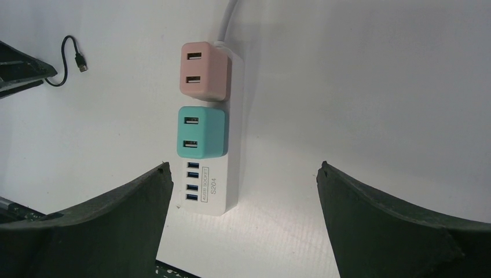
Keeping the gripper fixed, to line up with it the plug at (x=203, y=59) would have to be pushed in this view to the right.
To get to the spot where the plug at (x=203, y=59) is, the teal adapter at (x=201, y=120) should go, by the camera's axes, 0cm to the right, 5cm up and 0cm back.
